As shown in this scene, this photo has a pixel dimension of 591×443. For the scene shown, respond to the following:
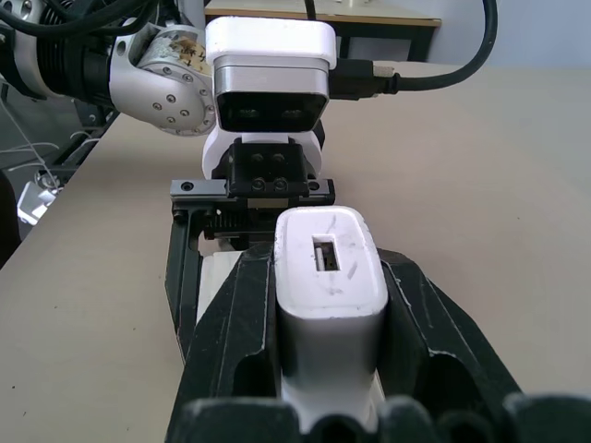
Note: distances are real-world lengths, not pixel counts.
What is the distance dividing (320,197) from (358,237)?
3.67 inches

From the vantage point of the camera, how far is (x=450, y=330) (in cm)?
6.2

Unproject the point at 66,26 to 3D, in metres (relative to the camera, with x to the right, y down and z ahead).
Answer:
(-0.103, -0.090, 0.166)

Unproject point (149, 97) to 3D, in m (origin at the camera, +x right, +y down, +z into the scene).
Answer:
(-0.091, -0.080, 0.234)

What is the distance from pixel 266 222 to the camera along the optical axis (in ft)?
0.604

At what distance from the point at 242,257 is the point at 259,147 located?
103 mm

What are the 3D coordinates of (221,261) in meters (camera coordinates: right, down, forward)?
(-0.028, 0.017, 0.149)

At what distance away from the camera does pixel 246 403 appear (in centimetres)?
5.0

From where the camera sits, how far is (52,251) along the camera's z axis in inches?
8.32

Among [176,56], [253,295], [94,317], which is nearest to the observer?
[253,295]

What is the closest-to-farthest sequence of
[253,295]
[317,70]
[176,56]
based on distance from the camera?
[253,295] < [317,70] < [176,56]

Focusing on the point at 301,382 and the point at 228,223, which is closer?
the point at 301,382

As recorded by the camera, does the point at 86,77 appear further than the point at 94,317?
Yes

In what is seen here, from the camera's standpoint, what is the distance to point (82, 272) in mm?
197

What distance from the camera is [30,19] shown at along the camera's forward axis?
202 millimetres

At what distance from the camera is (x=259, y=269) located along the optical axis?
0.253 feet

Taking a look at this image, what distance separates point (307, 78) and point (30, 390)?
0.164 m

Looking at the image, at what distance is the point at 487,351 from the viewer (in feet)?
0.198

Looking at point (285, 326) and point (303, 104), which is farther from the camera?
point (303, 104)

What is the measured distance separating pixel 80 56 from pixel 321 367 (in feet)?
0.801

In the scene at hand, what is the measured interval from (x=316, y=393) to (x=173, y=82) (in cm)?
21.0

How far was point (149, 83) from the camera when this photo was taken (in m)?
0.229

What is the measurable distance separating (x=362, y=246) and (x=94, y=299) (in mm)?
156
